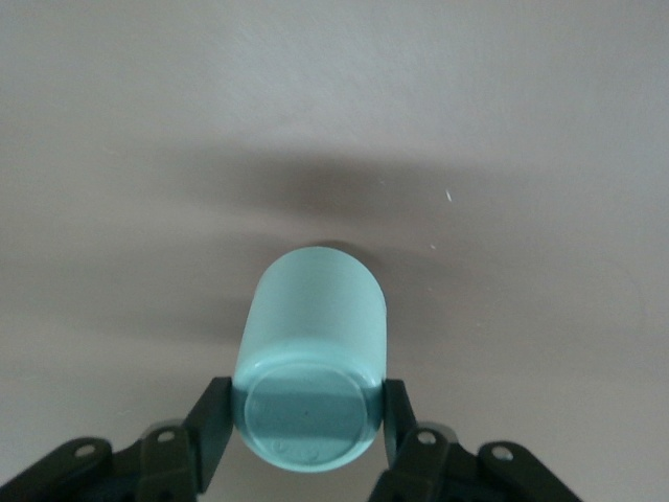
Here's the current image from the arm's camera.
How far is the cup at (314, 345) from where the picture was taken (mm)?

Roughly 136mm.

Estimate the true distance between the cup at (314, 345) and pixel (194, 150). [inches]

Roughly 5.9in.

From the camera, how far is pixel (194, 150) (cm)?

Roughly 23.1cm.

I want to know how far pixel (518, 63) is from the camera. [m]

Roughly 0.215m.

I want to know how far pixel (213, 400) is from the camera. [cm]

Roughly 13.8cm.

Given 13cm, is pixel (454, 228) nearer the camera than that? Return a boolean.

False

